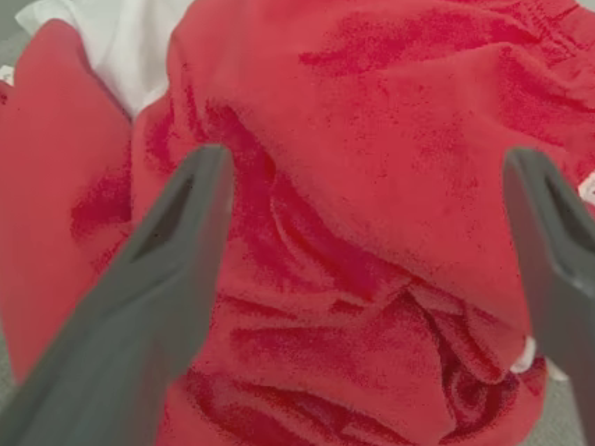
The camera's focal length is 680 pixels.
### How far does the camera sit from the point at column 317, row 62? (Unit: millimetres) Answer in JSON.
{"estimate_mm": 158}

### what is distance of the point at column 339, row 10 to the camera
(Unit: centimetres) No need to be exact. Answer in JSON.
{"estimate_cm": 16}

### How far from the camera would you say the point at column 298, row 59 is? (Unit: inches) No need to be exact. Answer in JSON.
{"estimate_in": 6}

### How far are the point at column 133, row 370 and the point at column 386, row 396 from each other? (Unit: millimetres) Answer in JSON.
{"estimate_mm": 112}

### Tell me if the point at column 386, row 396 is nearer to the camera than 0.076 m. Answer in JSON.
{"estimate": false}

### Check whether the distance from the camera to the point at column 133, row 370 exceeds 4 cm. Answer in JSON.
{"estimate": true}

